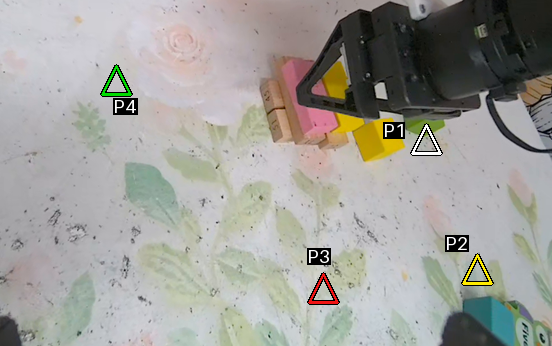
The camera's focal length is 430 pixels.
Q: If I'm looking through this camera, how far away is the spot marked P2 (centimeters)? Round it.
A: 49 cm
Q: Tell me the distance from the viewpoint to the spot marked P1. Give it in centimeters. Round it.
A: 51 cm
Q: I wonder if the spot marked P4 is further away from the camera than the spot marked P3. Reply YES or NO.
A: NO
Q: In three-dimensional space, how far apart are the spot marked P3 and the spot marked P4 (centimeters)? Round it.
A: 22 cm
